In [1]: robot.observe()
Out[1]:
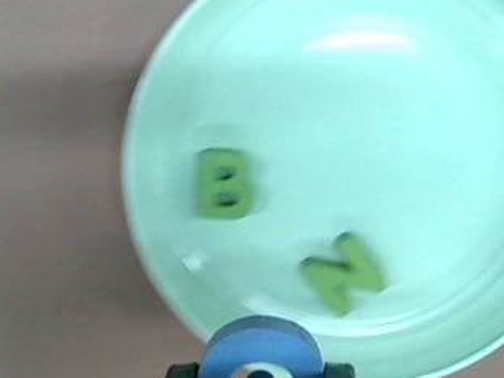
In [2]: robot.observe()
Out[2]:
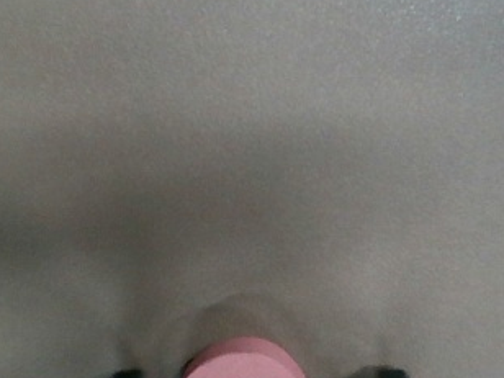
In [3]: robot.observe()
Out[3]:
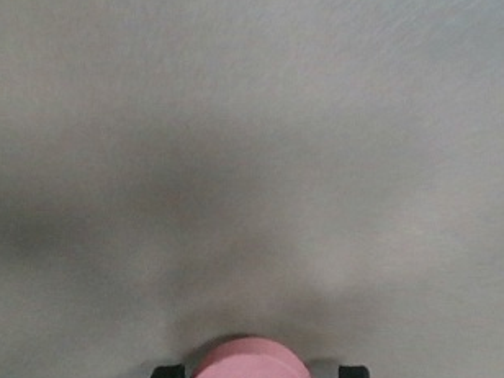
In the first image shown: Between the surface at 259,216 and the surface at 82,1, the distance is 121 millimeters.
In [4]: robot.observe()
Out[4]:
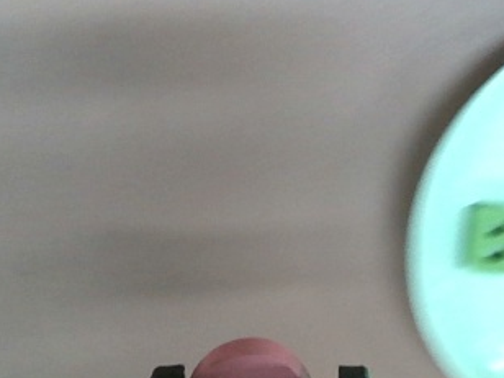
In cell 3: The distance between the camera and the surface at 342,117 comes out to 152 millimeters.
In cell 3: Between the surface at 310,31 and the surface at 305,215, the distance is 45 millimeters.
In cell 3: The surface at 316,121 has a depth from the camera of 153 millimeters.
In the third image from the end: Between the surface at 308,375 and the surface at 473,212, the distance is 57 millimeters.
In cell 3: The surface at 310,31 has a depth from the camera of 148 millimeters.
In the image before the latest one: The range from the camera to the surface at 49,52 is 151 millimeters.
